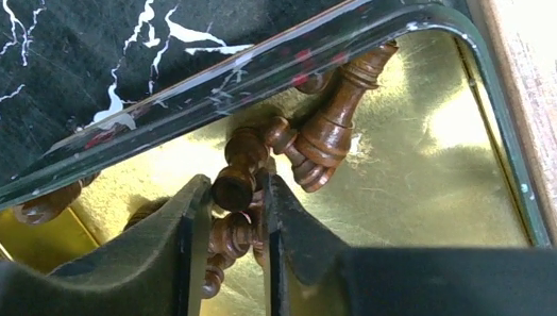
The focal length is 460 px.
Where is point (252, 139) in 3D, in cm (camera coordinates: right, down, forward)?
(-0.9, -0.7, 16.3)

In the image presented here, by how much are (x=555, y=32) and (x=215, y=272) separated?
0.134 meters

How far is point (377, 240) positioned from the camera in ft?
0.602

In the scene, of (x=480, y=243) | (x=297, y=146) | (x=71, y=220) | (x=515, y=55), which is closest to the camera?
(x=515, y=55)

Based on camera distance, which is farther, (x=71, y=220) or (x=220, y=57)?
(x=71, y=220)

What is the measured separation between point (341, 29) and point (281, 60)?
0.058 feet

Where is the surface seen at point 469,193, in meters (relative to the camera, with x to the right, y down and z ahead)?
(0.067, 0.012, 0.167)

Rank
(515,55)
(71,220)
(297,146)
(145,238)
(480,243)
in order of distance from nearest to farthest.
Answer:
(145,238) → (515,55) → (297,146) → (480,243) → (71,220)

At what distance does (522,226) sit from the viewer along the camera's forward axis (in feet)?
0.557

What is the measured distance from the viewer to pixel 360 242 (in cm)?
18.5

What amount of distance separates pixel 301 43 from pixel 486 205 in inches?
3.66

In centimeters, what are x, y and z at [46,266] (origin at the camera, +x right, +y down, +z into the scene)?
(-9.1, 4.2, 17.8)

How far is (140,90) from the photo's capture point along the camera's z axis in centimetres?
17.3

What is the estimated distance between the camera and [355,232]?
0.183 m

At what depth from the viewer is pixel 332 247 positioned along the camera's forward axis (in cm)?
8.8

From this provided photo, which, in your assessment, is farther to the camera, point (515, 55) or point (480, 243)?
point (480, 243)

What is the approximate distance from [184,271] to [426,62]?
0.098 metres

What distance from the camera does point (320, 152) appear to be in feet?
0.497

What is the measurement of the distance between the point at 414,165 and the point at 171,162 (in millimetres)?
92

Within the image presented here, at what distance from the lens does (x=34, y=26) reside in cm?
16.7

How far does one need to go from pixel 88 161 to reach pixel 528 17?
4.94 inches

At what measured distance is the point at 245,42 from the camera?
0.157m

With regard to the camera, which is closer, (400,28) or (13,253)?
(400,28)
